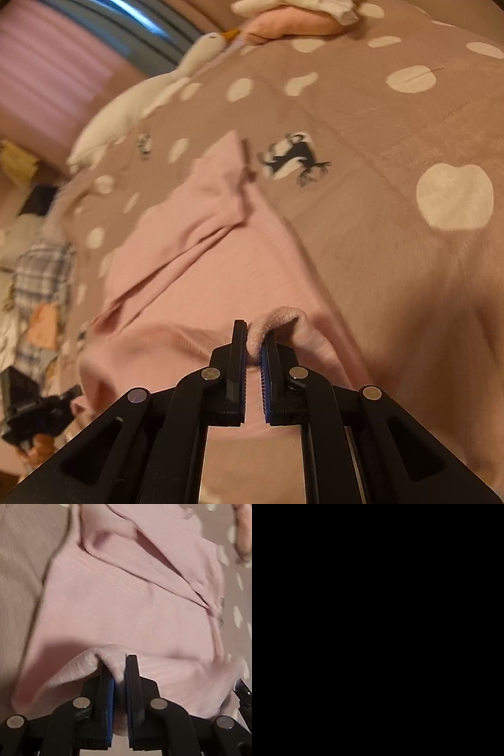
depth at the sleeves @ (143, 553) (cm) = 25
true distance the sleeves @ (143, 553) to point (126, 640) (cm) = 11
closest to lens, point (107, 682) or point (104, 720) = point (104, 720)
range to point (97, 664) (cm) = 11
